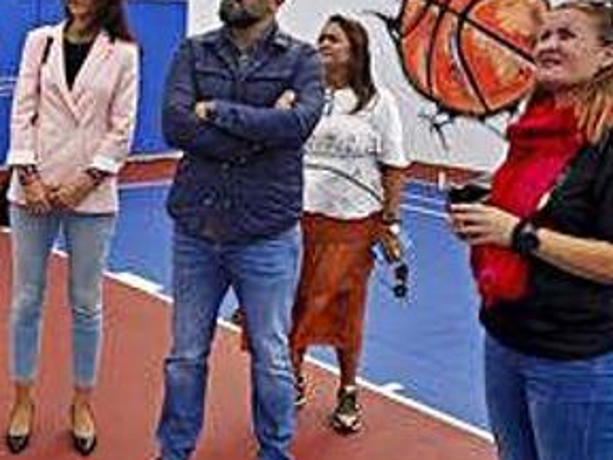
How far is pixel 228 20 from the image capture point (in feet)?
11.0

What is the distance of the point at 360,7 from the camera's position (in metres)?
13.6

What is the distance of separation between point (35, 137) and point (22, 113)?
0.10 m

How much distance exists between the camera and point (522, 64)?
485 inches

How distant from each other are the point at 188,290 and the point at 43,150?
2.56 feet

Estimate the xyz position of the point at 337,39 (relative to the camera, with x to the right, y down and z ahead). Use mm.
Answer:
(121, -793, 4231)

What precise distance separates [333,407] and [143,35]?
807 centimetres

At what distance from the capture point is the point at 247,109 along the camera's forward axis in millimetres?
3270

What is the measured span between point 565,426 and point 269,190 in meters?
1.27

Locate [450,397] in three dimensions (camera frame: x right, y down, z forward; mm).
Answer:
(643, 765, 5006)

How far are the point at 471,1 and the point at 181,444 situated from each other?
9784mm

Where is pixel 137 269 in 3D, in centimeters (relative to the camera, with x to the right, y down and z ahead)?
(-118, 27, 699)

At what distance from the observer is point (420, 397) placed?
498cm

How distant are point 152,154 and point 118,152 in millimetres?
8907

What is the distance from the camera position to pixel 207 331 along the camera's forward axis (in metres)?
3.55

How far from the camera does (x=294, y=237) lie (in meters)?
3.58

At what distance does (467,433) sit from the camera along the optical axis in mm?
4575

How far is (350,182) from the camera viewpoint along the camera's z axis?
14.1 feet
